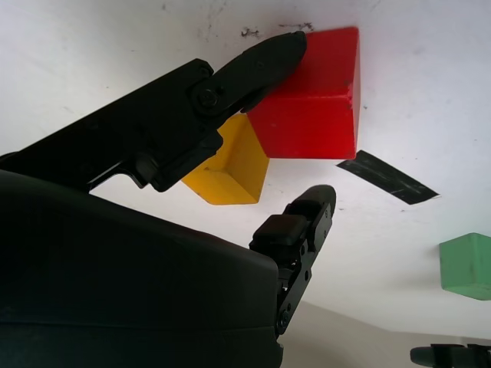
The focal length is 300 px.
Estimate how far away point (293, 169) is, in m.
0.268
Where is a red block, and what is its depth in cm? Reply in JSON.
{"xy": [316, 103], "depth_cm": 12.2}
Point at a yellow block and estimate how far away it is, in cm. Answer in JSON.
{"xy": [231, 176], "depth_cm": 19.8}
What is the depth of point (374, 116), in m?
0.189
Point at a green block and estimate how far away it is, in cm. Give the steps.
Pixel: (464, 254)
Edges: (465, 235), (465, 295)
Apparent size = 295 - 235 = 60 px
Physical size ≈ 6.0 cm
Depth = focal length * physical size / apparent size = 300 * 6.0 / 60 = 30.0 cm
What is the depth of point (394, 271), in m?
0.443
